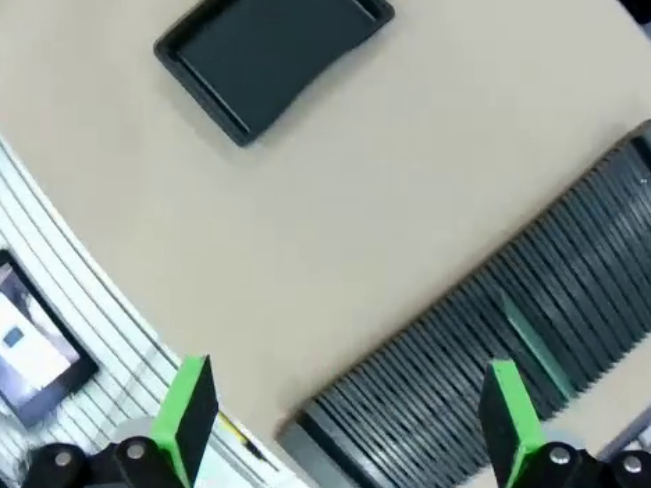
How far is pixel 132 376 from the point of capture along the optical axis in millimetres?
644

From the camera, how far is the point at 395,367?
1.503 ft

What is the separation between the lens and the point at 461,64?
1.452 ft

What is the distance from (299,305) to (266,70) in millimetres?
229

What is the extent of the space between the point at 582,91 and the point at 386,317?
0.989 feet

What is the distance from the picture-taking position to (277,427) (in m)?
0.497

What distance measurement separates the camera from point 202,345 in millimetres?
492

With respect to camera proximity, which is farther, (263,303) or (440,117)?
(263,303)

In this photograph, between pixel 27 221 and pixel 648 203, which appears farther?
pixel 27 221

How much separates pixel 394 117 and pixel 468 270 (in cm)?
16.2

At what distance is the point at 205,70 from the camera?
1.503 ft

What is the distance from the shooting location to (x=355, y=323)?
479mm

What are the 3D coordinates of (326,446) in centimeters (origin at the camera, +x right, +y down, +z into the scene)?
(0.0, 19.7, 45.7)

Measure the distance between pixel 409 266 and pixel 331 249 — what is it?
0.076m

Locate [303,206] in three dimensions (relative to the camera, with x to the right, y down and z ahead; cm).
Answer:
(-2.0, -3.5, 46.9)

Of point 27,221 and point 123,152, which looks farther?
point 27,221

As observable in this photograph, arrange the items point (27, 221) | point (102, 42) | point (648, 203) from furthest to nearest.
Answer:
point (27, 221) → point (102, 42) → point (648, 203)

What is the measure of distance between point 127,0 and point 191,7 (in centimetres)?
7.7

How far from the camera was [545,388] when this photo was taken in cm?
45.2

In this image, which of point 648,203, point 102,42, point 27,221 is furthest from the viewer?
point 27,221

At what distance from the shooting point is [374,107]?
454 millimetres

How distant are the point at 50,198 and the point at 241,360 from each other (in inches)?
10.73

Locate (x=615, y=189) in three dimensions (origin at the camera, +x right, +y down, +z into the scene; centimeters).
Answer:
(28.1, -5.1, 42.4)
